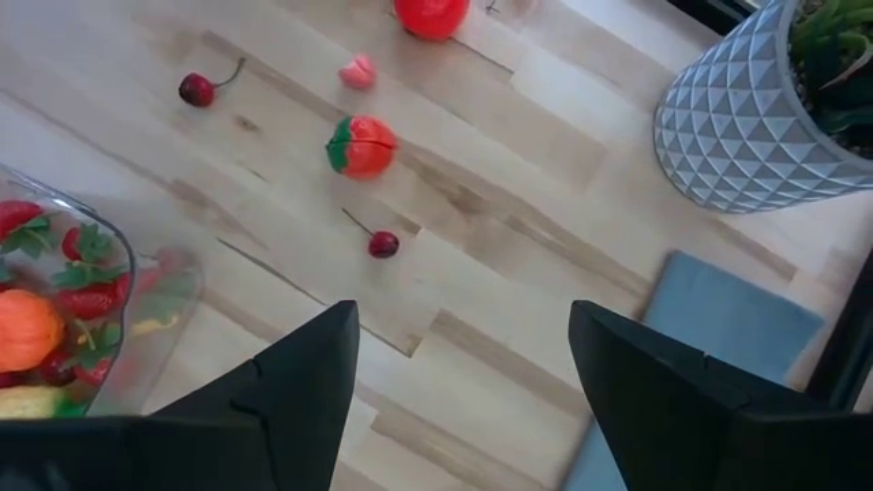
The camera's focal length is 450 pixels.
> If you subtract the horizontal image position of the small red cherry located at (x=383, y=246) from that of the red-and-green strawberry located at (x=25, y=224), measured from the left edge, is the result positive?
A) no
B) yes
A)
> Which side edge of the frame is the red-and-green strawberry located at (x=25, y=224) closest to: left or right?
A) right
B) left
B)
